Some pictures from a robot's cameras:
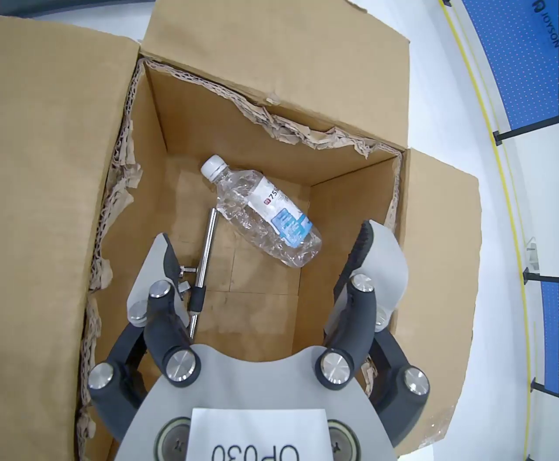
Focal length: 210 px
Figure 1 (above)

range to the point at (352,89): 17.1 cm
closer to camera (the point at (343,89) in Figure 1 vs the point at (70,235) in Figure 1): the point at (70,235) in Figure 1
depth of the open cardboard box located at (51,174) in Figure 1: 11.2 cm
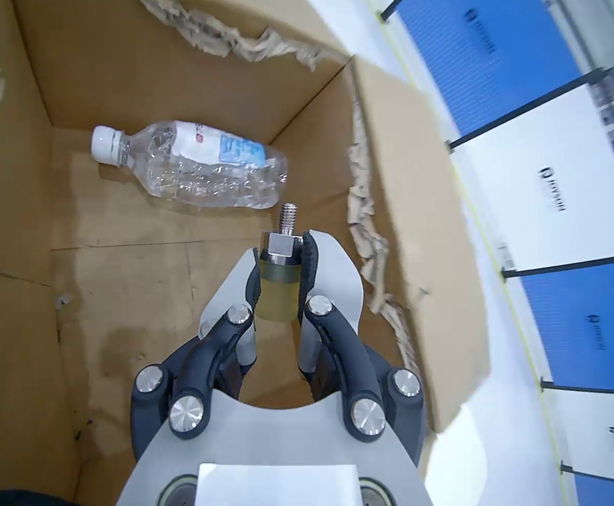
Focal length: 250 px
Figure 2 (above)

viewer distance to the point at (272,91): 22.8 cm
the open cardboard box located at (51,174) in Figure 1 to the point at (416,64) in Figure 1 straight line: 216.9 cm
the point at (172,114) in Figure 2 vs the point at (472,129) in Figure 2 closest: the point at (172,114) in Figure 2
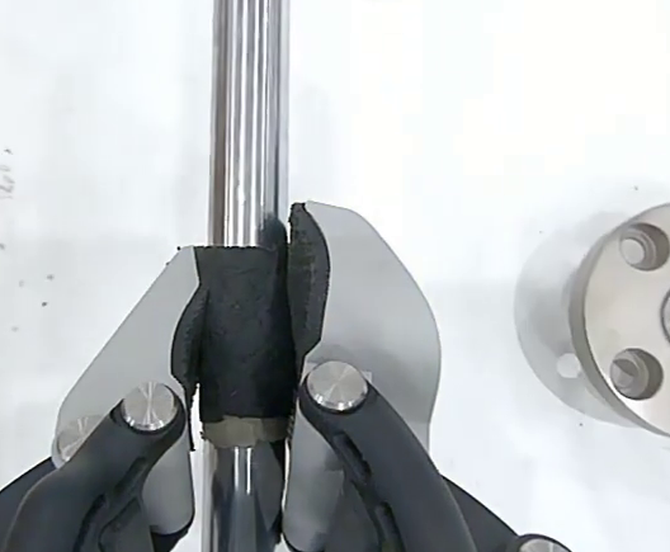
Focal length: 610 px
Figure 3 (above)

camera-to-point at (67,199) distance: 17.8 cm
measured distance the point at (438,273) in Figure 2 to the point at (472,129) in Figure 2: 274.8 cm
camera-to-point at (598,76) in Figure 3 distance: 18.4 cm
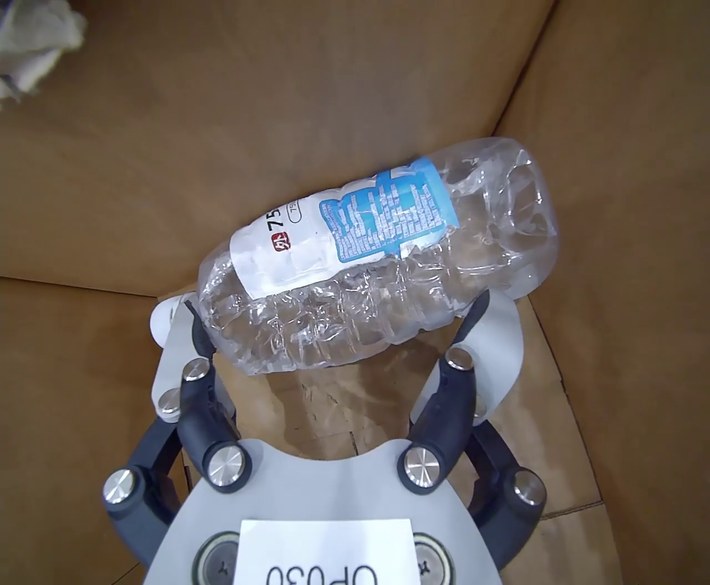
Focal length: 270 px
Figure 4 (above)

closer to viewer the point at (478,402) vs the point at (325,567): the point at (325,567)
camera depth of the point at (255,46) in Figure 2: 17.3 cm
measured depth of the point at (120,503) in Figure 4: 6.2 cm
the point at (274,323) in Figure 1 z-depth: 30.9 cm
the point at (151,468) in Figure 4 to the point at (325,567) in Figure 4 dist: 5.5 cm
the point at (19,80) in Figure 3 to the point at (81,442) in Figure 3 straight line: 14.9 cm
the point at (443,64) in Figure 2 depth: 221.8 cm
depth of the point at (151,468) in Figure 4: 7.2 cm
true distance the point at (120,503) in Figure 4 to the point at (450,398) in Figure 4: 8.5 cm
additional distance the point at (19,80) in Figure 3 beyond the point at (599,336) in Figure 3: 3.2 cm
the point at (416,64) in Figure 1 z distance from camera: 142.5 cm
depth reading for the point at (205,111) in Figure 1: 17.0 cm
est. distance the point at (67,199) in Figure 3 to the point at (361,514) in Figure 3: 14.0 cm
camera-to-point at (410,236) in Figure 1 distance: 18.5 cm
